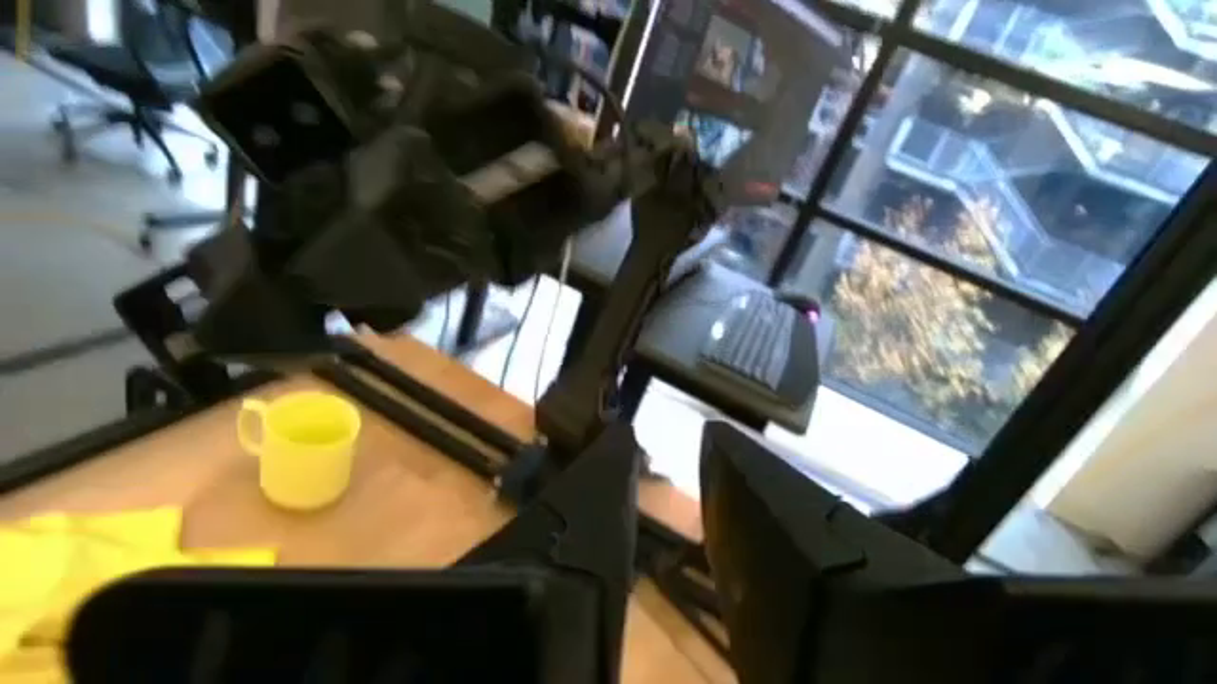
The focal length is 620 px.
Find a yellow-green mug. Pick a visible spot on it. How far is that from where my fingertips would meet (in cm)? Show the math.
Where the fingertips would meet: at (671, 455), depth ≈ 11.0 cm
Yellow-green mug: at (301, 447), depth ≈ 57.6 cm
Forward = object depth − fingertip depth = 57.6 − 11.0 = 46.6 cm
Right of the fingertips ≈ -30.4 cm
Down from the fingertips ≈ 7.5 cm
Total distance = √(forward² + right² + down²) = √(46.6² + (-30.4)² + 7.5²) = 56.1 cm
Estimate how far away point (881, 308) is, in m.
3.125
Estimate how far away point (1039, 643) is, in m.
0.035
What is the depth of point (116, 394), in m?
1.815
